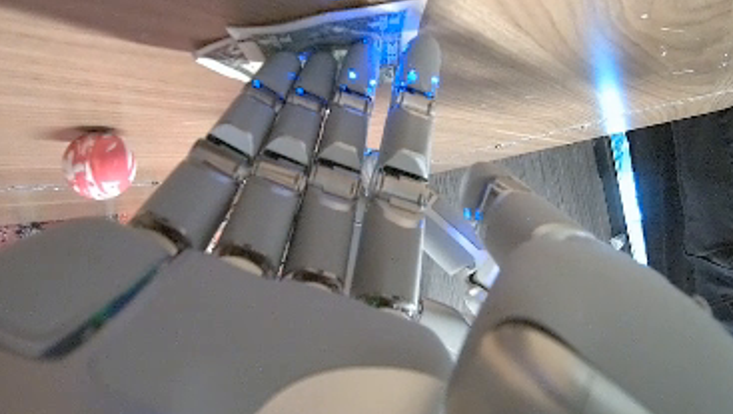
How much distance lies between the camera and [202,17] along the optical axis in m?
0.122

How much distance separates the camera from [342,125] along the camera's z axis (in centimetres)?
12.1

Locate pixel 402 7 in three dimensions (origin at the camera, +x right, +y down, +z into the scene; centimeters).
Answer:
(1.1, -5.6, 13.0)

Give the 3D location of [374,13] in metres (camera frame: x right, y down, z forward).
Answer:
(0.002, -0.054, 0.129)

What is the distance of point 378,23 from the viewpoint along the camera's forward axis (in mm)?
132

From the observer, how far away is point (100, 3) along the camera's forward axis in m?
0.108

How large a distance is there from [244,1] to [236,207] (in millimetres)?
54

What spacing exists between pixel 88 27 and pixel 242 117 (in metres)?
0.050

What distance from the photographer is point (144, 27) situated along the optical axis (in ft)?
0.403

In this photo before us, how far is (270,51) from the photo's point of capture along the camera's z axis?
0.137 metres

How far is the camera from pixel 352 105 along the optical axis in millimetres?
125

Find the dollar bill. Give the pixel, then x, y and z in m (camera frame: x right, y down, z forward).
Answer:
(322, 25), at (-0.013, -0.050, 0.129)

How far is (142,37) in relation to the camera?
0.421 ft
